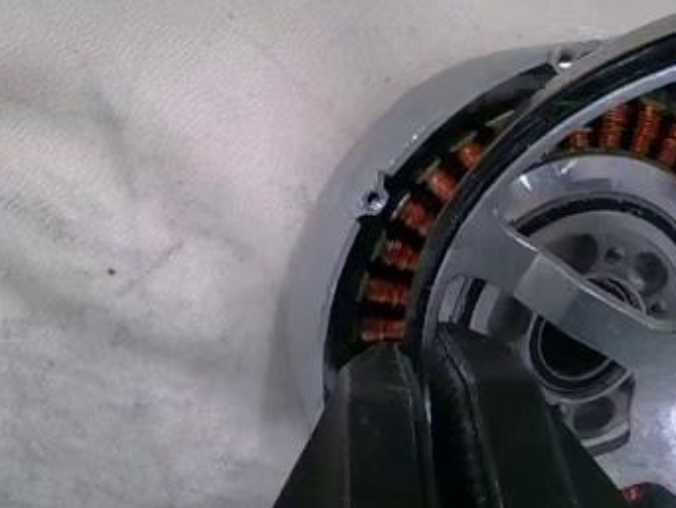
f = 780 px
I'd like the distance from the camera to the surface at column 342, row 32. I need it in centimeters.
about 13.2 centimeters

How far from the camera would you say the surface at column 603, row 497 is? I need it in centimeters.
about 6.6 centimeters

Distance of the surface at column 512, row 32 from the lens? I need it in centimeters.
about 14.0 centimeters

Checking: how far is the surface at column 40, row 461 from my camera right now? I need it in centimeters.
about 12.8 centimeters

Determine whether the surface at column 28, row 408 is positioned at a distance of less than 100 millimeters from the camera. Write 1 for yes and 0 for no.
0

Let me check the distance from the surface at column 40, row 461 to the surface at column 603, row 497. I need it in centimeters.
about 9.6 centimeters

